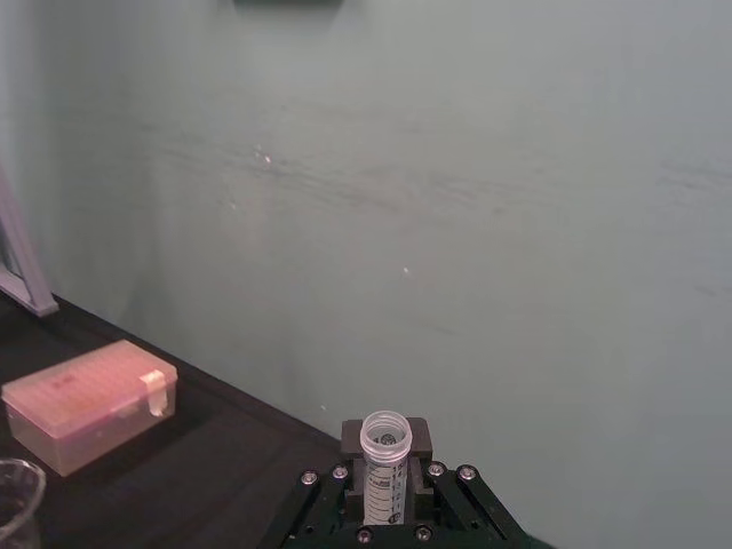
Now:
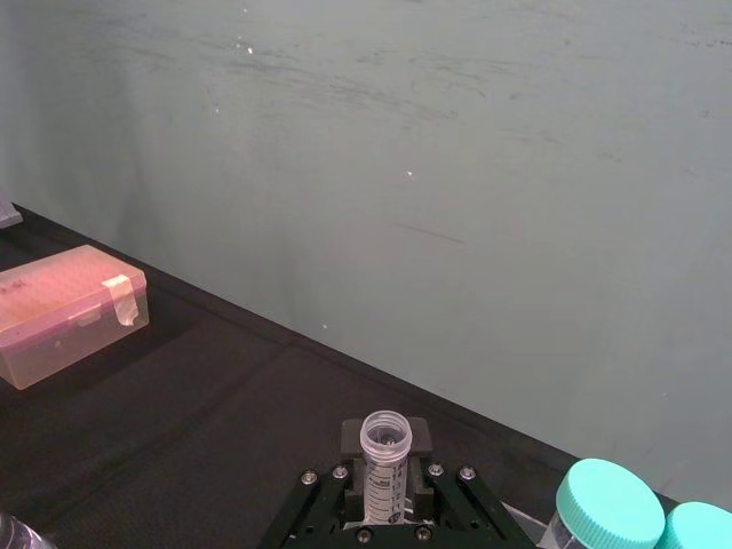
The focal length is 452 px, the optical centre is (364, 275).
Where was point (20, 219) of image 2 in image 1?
[56, 308]
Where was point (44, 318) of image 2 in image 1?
[91, 411]
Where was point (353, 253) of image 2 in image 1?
[354, 339]
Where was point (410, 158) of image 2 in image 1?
[408, 257]
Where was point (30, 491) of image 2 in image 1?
out of view
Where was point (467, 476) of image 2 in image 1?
on the gripper
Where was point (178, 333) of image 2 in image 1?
[201, 423]
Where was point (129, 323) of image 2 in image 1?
[159, 413]
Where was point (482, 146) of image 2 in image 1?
[472, 250]
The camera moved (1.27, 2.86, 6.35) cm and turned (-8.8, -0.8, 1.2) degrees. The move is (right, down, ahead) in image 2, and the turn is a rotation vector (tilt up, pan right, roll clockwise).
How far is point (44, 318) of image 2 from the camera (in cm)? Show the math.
Same point in image 1: (91, 411)
Lens distortion: small
Without the rotation = (91, 411) rotated by (8.8, 0.8, -1.2) degrees = (111, 343)
Shift in x = 111 - 44 = 67 px
Pixels from centre = 111 - 364 = -253 px
Depth = (focal length * move right - pixels from centre * move ahead) / shift = (452 * 1.27 - (-253) * 6.35) / 67 = (574.04 - (-1606.55)) / 67 = 2180.59 / 67 = 32.5 cm
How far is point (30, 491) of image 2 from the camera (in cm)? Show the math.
Same point in image 1: out of view, so can't triangulate
Depth by eye ~ 27.5 cm
